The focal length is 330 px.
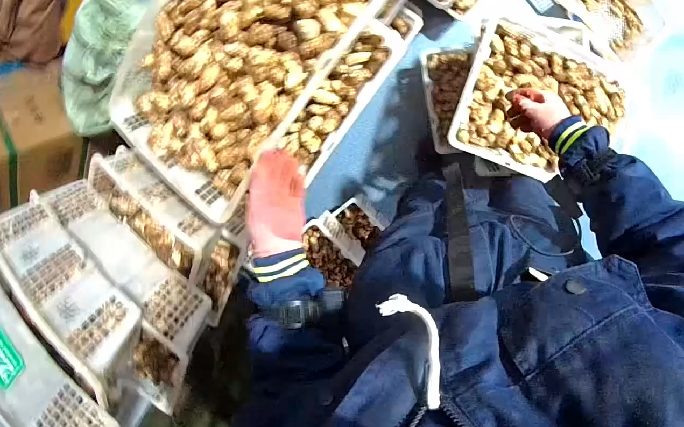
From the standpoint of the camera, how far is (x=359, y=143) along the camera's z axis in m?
1.23

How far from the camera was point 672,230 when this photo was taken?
9.17 inches

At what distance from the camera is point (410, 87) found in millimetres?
1150

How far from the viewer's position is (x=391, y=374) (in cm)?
18.7

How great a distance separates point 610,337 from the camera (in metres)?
0.13

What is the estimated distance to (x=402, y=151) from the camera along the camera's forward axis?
125.5 cm

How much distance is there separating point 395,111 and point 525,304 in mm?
1088

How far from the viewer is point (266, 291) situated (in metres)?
0.40

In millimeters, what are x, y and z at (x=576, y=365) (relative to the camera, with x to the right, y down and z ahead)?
(126, 89, 137)

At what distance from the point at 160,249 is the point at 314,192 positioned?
765mm

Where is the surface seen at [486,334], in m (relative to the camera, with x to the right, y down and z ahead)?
(0.092, 0.082, 0.194)

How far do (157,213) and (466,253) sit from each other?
57.3 centimetres

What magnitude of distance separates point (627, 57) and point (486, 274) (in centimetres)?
108.7

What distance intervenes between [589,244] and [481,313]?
0.932 feet

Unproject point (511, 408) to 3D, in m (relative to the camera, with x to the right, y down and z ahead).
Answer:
(0.083, 0.106, 0.136)

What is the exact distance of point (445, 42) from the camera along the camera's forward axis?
966mm

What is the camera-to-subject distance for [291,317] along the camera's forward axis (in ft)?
1.28
